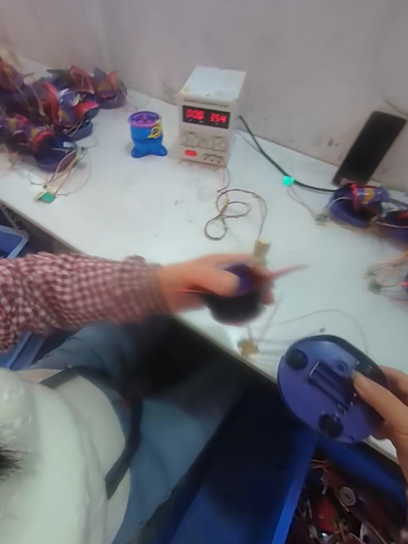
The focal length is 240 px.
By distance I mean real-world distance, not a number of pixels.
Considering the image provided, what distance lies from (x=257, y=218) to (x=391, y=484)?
1.801 feet

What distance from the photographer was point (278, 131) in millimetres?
684

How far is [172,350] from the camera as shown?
0.713m

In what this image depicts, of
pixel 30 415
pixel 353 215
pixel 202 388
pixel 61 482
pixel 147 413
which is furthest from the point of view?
pixel 202 388

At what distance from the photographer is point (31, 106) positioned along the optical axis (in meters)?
0.658

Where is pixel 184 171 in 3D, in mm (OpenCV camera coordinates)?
(-52, -262, 629)

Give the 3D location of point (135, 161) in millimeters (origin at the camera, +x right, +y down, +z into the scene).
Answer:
(-183, -291, 636)

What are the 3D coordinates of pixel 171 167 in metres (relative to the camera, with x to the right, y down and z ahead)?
(-0.087, -0.273, 0.633)

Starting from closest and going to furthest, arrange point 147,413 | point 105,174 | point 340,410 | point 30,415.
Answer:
1. point 30,415
2. point 340,410
3. point 147,413
4. point 105,174

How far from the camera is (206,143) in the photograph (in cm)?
59.1

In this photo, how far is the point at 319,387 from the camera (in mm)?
285

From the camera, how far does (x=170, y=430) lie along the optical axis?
460 mm

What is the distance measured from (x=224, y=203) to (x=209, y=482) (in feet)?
2.270

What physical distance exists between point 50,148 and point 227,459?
89.6cm

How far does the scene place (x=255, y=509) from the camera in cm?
51.4

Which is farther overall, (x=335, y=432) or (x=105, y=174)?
(x=105, y=174)

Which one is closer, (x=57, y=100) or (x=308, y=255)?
(x=308, y=255)

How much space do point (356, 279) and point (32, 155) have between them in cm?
81.3

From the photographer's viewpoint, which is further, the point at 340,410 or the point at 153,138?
the point at 153,138

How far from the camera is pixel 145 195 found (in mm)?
577

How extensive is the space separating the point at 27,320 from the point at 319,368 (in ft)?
1.163

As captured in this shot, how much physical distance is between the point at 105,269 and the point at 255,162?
0.542 metres

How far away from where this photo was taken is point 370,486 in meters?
0.444
